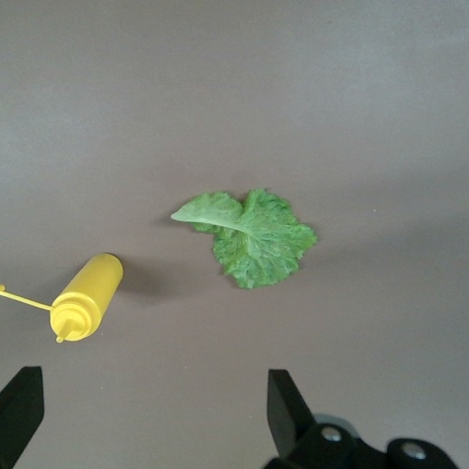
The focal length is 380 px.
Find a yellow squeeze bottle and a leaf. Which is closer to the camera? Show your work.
Yellow squeeze bottle: pixel (77, 310), depth ≈ 34.7 cm
Leaf: pixel (262, 241), depth ≈ 45.6 cm
Depths: 34.7 < 45.6
Answer: yellow squeeze bottle
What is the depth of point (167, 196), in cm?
46.5
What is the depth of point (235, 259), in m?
0.469
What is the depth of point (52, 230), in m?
0.479
